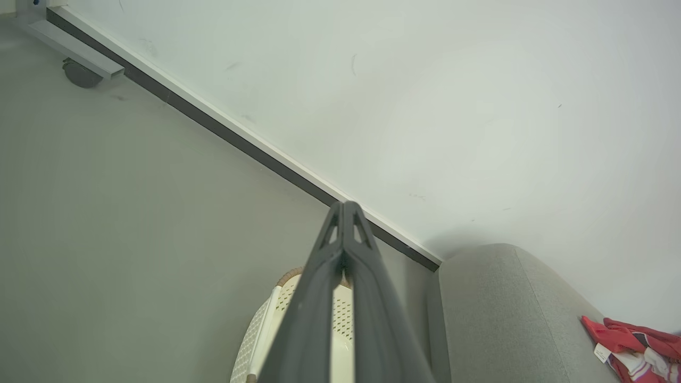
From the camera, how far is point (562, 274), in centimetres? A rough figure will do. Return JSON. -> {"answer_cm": 86}
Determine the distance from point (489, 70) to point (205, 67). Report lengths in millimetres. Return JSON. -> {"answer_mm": 588}
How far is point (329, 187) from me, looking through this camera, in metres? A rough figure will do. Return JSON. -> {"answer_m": 0.73}
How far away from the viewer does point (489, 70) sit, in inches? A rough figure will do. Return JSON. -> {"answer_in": 20}
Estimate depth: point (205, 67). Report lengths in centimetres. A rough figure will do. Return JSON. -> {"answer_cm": 56}
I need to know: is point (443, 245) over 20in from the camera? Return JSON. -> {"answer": true}
